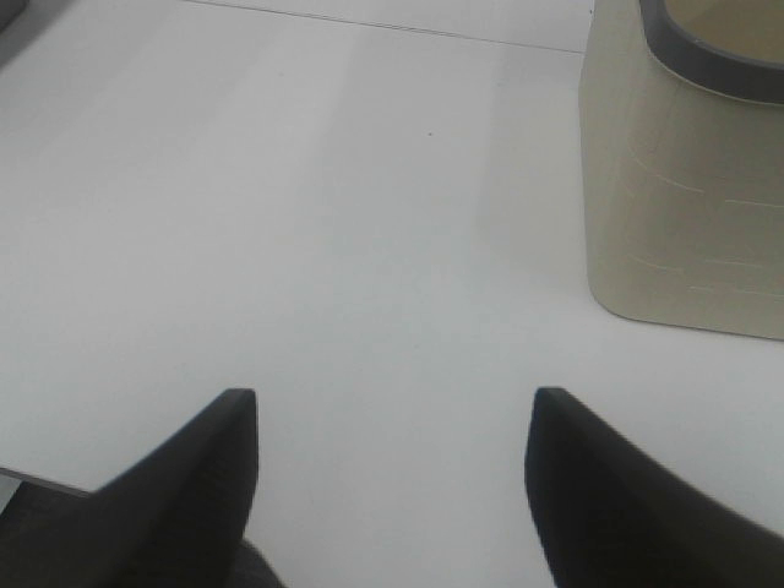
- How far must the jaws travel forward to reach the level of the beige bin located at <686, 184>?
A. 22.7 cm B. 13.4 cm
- A.
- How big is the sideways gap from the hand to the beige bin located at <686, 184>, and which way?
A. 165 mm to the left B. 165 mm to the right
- B.
